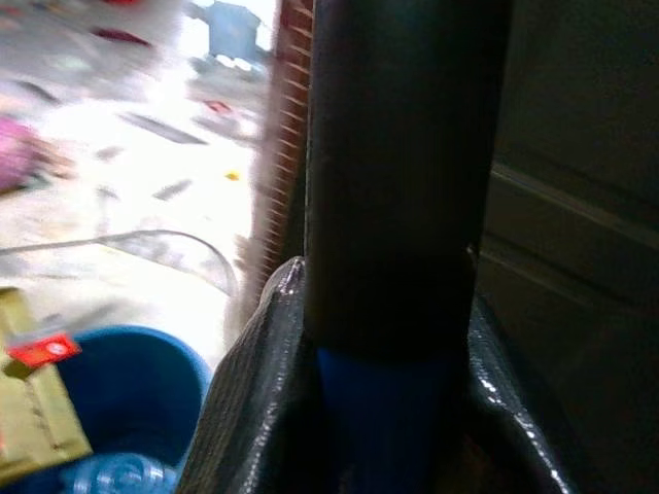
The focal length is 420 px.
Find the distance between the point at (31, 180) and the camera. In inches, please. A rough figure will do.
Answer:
46in
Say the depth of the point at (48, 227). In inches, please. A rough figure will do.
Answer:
42in
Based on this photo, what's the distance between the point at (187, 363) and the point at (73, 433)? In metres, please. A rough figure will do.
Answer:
0.16m
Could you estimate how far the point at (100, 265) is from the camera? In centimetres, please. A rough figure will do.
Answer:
102cm
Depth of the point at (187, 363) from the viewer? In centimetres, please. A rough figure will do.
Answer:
62cm
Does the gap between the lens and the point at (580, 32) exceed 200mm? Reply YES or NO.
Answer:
YES
